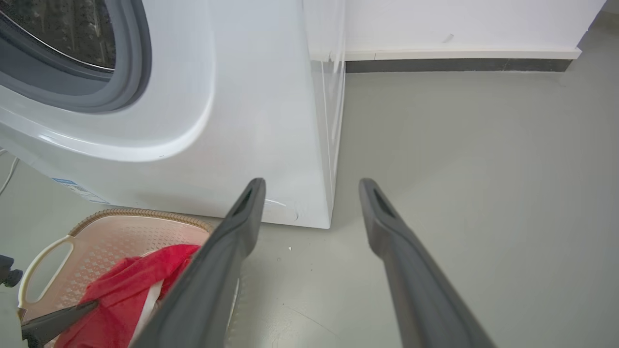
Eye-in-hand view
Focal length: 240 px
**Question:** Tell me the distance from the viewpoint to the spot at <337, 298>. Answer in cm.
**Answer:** The spot at <337, 298> sits about 42.1 cm away.

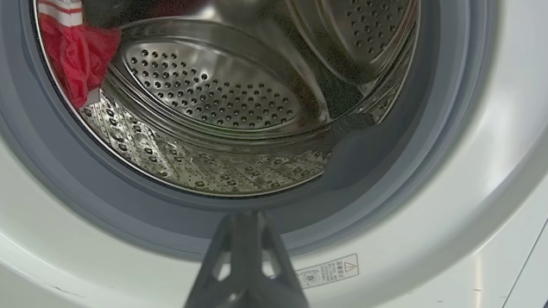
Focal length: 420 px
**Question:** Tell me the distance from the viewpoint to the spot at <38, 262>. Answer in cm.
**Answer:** The spot at <38, 262> sits about 36.3 cm away.

